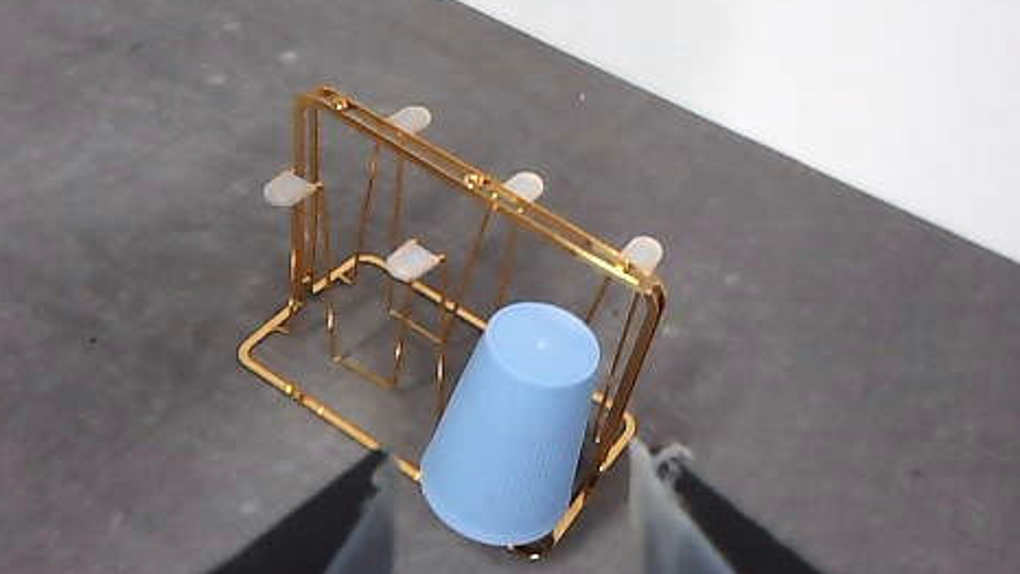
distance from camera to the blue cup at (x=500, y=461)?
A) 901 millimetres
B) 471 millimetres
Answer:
B) 471 millimetres
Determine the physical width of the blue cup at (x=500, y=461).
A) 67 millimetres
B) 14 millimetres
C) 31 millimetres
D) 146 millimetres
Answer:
A) 67 millimetres
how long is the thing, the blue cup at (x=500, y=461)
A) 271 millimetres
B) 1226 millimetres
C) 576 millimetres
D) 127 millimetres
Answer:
D) 127 millimetres
